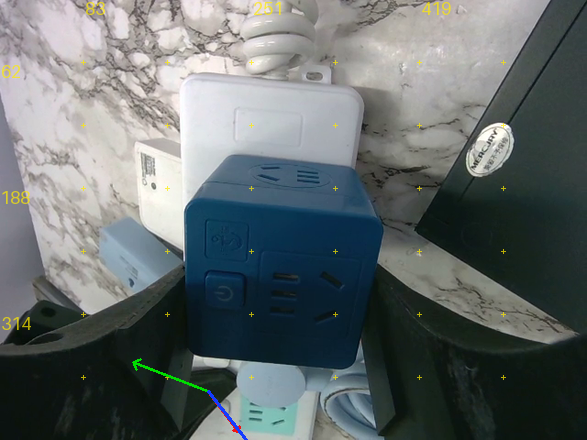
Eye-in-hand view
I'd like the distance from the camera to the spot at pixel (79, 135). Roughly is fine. 35 centimetres.
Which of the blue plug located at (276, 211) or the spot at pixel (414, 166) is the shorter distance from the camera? The blue plug located at (276, 211).
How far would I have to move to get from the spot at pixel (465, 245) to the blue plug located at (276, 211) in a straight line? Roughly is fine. 8 centimetres.
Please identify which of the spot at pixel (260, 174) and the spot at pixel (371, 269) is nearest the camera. The spot at pixel (371, 269).
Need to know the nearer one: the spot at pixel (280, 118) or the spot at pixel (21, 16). The spot at pixel (280, 118).
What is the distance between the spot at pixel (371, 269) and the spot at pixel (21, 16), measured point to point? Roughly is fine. 44 centimetres.
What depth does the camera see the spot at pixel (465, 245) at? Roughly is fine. 14 centimetres.
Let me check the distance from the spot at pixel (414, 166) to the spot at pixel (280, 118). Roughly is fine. 7 centimetres.
